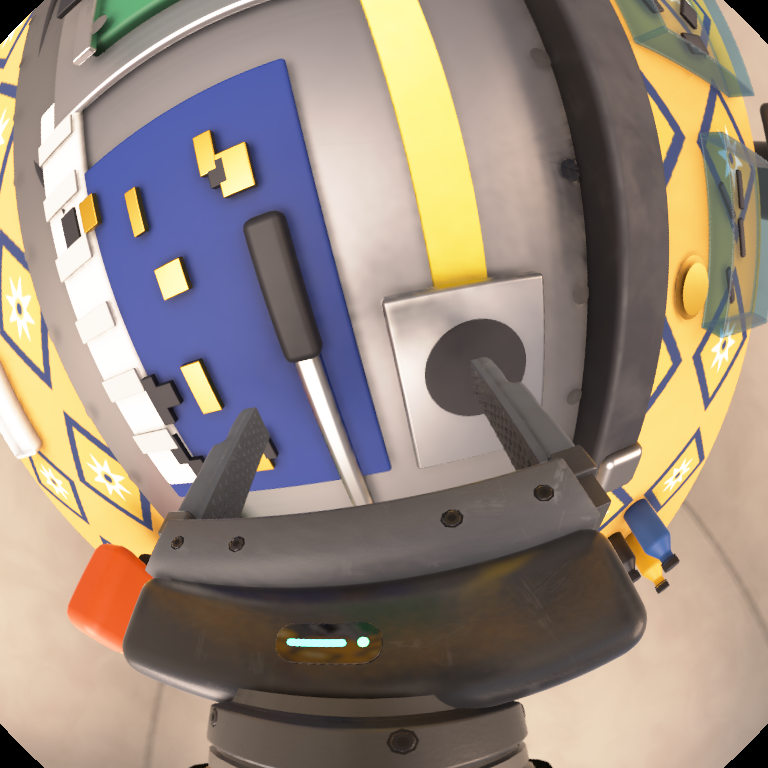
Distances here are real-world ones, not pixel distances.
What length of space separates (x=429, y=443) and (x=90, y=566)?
16.37 inches

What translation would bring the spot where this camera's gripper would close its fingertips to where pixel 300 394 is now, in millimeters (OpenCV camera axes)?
(-45, -1, 47)

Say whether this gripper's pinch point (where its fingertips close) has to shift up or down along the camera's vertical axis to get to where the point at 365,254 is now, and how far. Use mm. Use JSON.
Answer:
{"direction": "up", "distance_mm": 84}

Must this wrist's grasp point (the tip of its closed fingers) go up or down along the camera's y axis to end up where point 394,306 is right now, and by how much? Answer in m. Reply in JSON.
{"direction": "up", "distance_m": 0.051}

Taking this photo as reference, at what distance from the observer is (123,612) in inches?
7.26

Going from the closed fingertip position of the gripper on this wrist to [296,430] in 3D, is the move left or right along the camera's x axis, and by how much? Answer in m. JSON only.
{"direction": "left", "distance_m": 0.053}

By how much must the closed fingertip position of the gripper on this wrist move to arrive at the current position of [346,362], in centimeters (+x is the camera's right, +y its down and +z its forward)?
(-1.3, -2.2, 3.8)

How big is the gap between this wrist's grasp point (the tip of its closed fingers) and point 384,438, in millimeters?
85

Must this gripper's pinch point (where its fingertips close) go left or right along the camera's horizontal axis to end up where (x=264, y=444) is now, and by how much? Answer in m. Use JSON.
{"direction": "left", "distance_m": 0.052}

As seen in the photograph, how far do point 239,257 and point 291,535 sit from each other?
0.513ft

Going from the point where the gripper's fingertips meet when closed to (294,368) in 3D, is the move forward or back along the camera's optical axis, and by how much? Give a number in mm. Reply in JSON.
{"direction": "forward", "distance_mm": 38}

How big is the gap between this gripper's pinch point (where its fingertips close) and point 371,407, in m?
0.055

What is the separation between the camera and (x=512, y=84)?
0.375 ft

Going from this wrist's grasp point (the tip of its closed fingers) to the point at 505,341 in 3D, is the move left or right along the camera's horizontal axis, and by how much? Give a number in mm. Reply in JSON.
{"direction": "right", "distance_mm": 85}

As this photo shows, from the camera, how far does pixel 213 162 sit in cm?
12.1

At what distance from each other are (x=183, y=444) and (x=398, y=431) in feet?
0.585

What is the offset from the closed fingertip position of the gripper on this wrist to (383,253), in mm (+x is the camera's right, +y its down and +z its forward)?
(10, -84, 15)

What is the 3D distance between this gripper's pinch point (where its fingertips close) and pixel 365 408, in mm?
55

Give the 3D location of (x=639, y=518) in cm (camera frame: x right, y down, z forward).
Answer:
(39.3, 20.7, 32.8)

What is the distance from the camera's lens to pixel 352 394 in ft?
0.666
